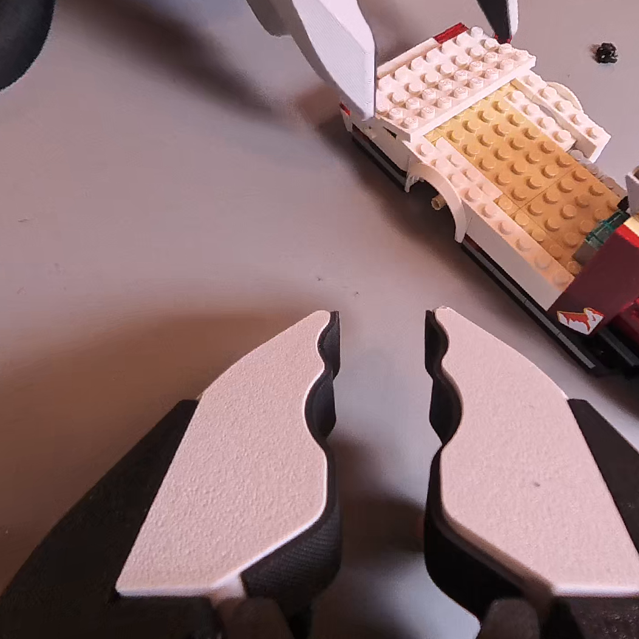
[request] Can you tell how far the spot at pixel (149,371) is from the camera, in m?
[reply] Somewhere near 0.168 m.
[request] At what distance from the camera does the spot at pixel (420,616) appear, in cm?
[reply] 13.1 cm or so.
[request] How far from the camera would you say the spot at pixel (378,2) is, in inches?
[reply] About 9.4 in from the camera.
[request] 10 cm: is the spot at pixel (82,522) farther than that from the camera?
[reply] no
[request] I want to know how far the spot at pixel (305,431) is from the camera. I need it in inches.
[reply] Looks like 3.4 in.
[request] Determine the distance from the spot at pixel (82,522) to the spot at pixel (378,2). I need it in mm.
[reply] ~250 mm
